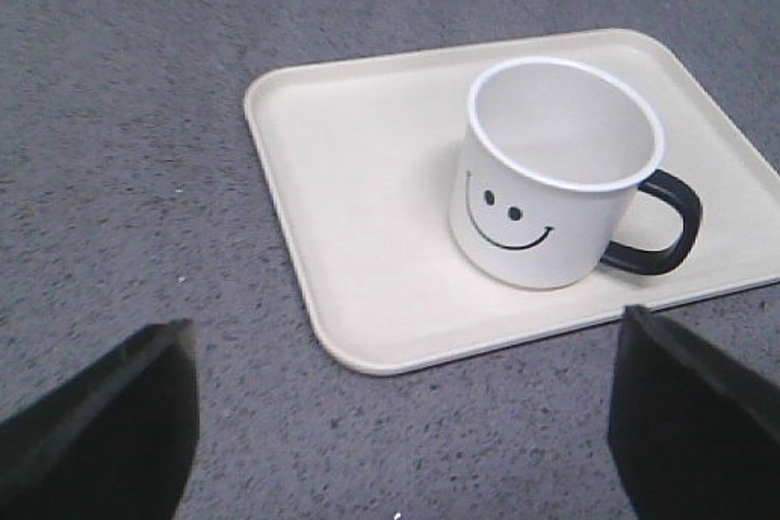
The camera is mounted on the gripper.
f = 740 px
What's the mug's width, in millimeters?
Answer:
Somewhere near 111 mm.
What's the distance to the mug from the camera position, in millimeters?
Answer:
It's 404 mm away.
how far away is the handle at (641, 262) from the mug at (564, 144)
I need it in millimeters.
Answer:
75 mm or so.
